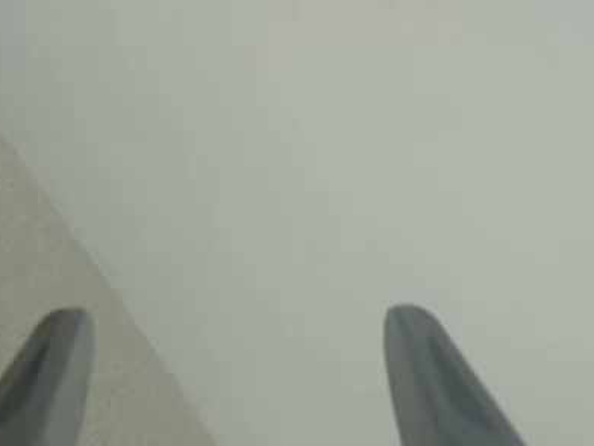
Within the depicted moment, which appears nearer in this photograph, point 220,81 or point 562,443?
point 220,81

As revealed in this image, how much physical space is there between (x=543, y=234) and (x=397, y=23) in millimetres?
225

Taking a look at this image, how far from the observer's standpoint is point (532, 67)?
23.75 inches

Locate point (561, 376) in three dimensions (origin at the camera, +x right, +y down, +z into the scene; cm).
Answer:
(25.3, 14.8, 71.5)

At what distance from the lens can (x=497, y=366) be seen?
703mm

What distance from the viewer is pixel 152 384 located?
442 millimetres

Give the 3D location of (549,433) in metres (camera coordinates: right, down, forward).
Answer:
(0.251, 0.209, 0.737)

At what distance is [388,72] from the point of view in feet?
1.958

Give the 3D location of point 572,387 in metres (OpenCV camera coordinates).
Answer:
(0.266, 0.159, 0.720)

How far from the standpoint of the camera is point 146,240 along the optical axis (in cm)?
63.4

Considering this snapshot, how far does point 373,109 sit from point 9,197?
1.029ft

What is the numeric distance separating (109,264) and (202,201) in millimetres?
100

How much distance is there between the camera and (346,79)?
596mm

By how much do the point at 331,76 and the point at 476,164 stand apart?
0.144 metres

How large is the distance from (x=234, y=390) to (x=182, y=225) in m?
0.174

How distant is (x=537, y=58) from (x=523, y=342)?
0.852 feet

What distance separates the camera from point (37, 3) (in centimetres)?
55.9

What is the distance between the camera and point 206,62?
1.915 ft

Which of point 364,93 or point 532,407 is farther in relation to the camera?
point 532,407

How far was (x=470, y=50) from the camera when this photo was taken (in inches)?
23.44

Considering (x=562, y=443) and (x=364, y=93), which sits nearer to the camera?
(x=364, y=93)
